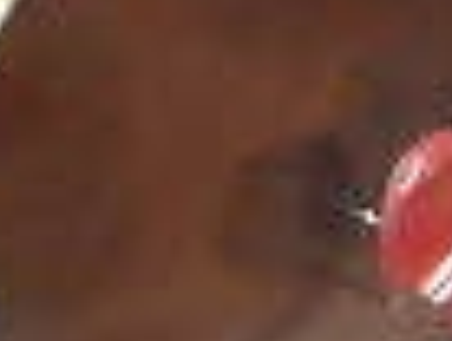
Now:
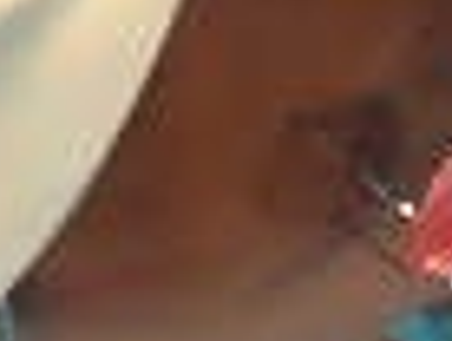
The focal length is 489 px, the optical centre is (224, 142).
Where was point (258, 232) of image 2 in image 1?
[232, 290]
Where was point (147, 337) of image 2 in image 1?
out of view
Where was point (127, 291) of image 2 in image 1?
out of view
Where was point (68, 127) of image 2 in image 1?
out of view
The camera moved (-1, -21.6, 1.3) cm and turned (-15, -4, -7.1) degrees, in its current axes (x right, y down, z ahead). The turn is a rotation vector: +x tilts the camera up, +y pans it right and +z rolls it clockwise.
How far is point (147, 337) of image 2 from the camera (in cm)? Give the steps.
Match in image 1: out of view, so can't triangulate
Depth ≈ 160.9 cm
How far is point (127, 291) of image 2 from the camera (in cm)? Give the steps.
Match in image 1: out of view, so can't triangulate
Depth ≈ 145.1 cm
